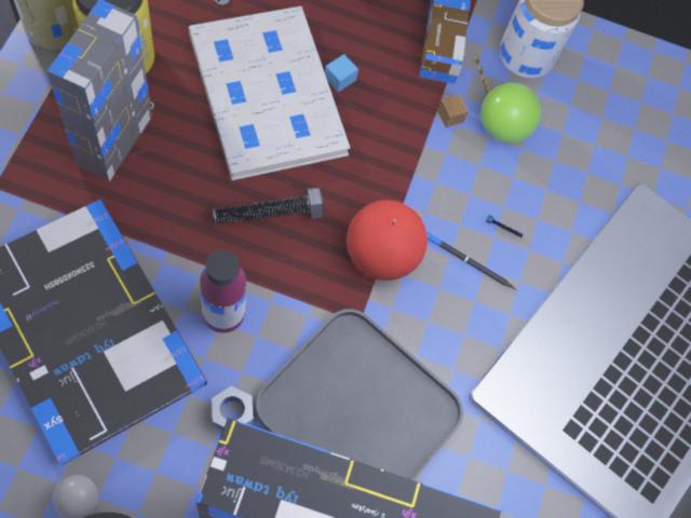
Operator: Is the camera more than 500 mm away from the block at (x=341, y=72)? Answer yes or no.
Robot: Yes
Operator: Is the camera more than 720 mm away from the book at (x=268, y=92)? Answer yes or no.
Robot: Yes
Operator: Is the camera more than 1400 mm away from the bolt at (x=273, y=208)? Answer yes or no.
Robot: No
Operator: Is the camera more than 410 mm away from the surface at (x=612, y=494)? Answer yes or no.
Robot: Yes
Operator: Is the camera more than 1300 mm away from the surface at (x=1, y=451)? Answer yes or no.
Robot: No
